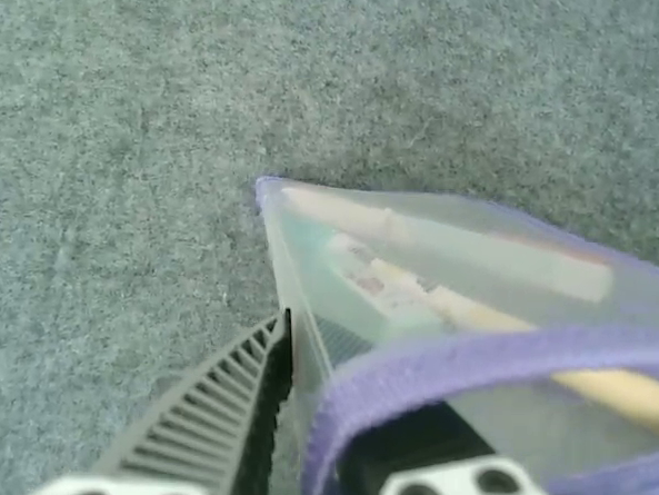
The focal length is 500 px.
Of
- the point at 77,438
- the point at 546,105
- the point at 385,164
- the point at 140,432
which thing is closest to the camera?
the point at 140,432

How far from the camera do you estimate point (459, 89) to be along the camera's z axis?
0.30 metres

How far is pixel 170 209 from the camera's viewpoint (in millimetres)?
266

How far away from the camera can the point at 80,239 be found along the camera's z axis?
0.840ft

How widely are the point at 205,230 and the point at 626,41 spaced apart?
0.30m

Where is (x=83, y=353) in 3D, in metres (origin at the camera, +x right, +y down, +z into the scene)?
(-0.122, 0.053, 0.253)

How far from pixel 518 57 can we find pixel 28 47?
0.28 meters

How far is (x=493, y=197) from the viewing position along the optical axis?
30.6 centimetres

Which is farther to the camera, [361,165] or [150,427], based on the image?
[361,165]

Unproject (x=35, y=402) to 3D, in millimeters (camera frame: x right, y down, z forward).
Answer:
(-143, 75, 247)

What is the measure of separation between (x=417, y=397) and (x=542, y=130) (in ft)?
0.89

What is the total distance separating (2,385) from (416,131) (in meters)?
0.26

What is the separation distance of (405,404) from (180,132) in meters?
0.22

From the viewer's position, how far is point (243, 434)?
0.285ft

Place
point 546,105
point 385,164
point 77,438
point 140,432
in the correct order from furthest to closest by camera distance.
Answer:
point 546,105
point 385,164
point 77,438
point 140,432

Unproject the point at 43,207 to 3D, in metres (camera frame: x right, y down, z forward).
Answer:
(-0.143, -0.020, 0.253)

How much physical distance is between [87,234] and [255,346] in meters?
0.18

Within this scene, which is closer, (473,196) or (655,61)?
(473,196)

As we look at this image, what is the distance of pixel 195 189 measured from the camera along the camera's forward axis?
10.61 inches

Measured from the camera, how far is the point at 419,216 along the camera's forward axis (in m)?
0.28

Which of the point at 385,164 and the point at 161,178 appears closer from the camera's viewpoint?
the point at 161,178

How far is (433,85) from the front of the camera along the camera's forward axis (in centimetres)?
30.2

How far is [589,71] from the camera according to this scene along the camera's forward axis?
325 millimetres
